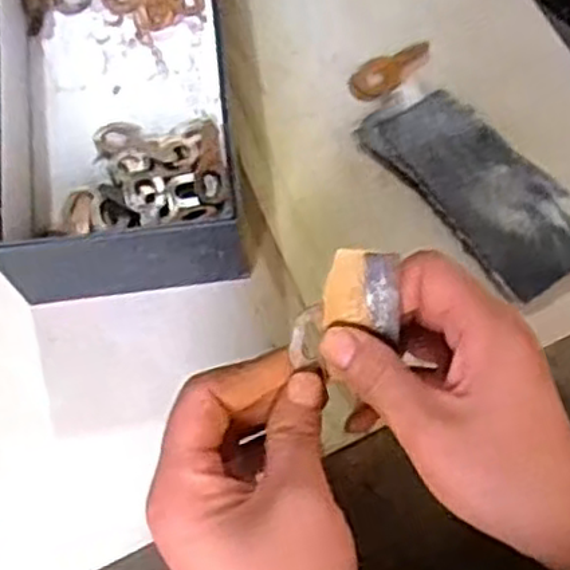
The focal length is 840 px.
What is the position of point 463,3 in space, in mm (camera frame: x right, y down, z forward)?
(111, -175, 532)

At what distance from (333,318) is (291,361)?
0.078 ft

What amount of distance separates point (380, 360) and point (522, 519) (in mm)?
79

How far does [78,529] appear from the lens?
1.381 ft

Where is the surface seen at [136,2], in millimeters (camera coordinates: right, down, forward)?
(-89, -170, 533)

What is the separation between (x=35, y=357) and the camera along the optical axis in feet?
1.481

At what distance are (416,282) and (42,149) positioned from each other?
25.8 cm

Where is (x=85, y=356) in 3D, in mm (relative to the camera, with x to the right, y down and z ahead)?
(-105, 38, 451)

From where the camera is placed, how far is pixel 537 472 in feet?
0.949

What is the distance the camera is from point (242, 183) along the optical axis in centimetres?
48.5

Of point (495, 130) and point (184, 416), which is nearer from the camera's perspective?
point (184, 416)

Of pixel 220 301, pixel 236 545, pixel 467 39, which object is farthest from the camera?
pixel 467 39

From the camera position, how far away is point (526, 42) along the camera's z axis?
1.688ft

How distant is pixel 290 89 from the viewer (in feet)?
1.679

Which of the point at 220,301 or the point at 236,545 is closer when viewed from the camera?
the point at 236,545

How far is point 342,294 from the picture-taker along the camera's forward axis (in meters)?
0.331

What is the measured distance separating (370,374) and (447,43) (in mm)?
277

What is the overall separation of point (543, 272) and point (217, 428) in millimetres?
223

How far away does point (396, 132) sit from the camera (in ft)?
1.609

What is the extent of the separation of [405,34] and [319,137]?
92mm

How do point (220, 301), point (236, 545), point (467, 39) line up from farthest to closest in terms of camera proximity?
point (467, 39), point (220, 301), point (236, 545)

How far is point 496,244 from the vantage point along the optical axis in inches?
17.96

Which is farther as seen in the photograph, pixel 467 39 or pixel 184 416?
pixel 467 39
